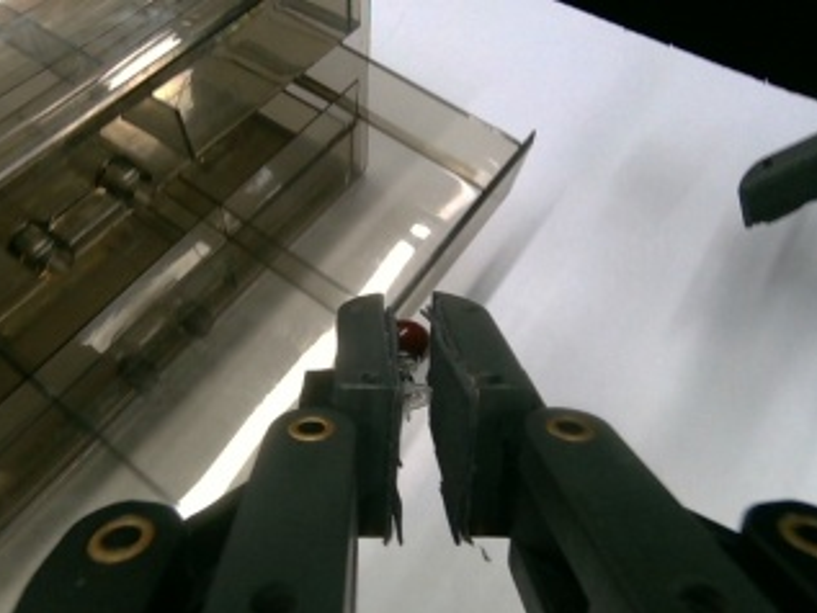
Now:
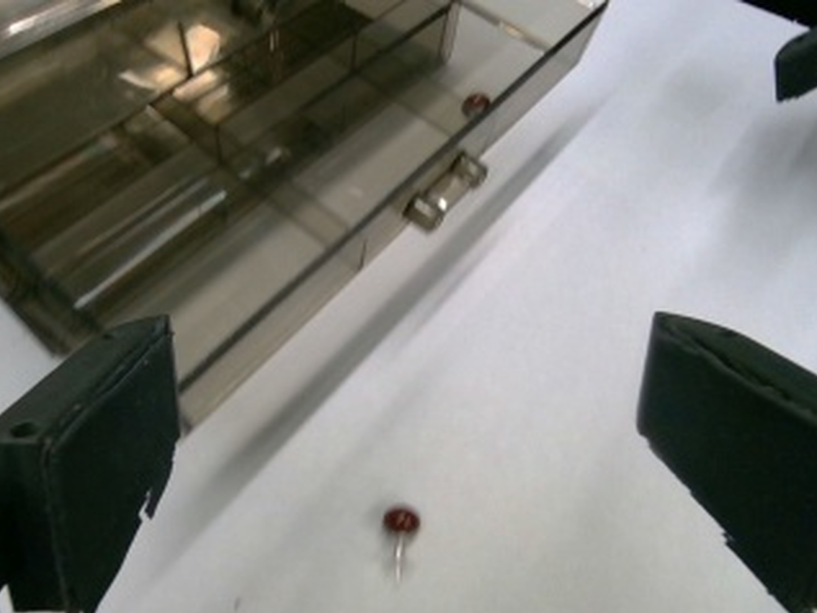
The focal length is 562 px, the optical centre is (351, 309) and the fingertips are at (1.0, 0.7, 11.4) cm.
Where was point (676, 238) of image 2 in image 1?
[638, 396]
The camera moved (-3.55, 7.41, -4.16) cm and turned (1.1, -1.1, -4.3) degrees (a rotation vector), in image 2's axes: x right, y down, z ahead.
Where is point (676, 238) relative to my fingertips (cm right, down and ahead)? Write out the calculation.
Same point in image 1: (638, 396)
Lens distortion: small
Corrected for the turn = (638, 396) rotated by (-1.1, 1.1, 4.3) degrees = (645, 430)
Shift in y = 430 - 238 = 192 px
Pixels from centre = 430 - 309 = 121 px
Depth = (focal length * move down - pixels from centre * move ahead) / shift = (562 * 7.41 - 121 * (-4.16)) / 192 = (4164.42 - (-503.36)) / 192 = 4667.78 / 192 = 24.3 cm
Right of the camera ≈ 14.2 cm
Down from the camera ≈ -3.1 cm
From the fingertips = (right, down, depth) - fingertips = (14.2, -3.1, 24.3) - (1.0, 0.7, 11.4) = (13.2, -3.8, 12.9) cm
Between the fingers? no
